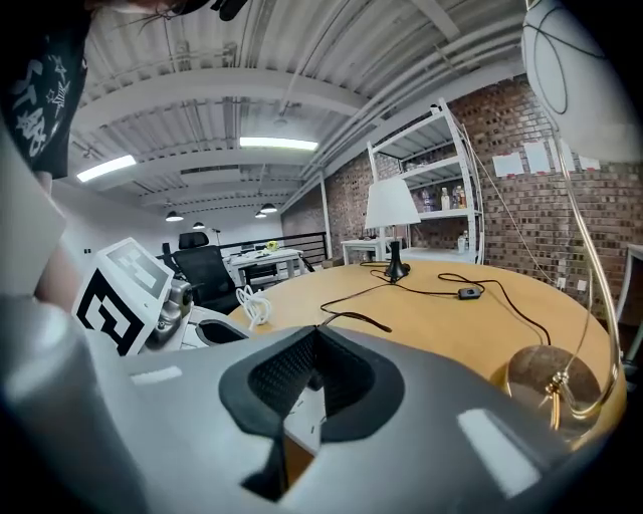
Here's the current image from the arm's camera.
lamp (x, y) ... (390, 205)
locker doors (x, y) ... Can't see any locker doors
